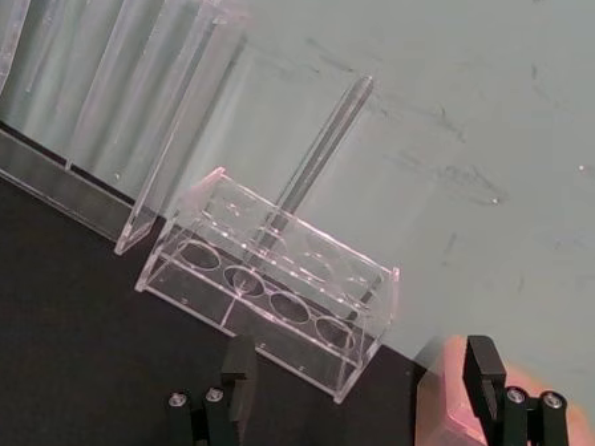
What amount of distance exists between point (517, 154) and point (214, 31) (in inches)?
8.71

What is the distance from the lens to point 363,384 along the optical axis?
1.255 ft

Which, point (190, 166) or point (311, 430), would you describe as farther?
point (190, 166)

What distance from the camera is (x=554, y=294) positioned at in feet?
1.275

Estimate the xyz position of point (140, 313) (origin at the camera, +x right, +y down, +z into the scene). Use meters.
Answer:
(-0.096, 0.055, 0.333)

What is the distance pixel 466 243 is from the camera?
15.35 inches

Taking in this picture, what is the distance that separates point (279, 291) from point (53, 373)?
0.168 meters

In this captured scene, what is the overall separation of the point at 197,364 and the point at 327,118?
7.44 inches

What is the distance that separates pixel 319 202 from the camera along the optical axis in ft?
1.328

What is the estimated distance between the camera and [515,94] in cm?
34.3

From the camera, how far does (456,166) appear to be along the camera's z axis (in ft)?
1.216

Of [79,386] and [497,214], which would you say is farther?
[497,214]

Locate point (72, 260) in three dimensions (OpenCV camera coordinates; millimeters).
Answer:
(-141, 23, 343)

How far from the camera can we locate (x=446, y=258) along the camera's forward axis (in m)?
0.397

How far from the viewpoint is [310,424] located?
1.082 feet

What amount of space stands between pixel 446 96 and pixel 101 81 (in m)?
0.259

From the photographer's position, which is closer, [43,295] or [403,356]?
[43,295]

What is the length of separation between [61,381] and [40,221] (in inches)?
5.07

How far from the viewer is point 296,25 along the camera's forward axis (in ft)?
1.185

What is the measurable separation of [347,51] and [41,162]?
24.5 cm

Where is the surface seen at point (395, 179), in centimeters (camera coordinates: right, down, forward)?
(7.3, -3.2, 38.5)

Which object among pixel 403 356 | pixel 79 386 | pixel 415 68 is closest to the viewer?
pixel 79 386

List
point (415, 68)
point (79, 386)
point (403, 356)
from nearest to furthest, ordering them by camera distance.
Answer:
1. point (79, 386)
2. point (415, 68)
3. point (403, 356)
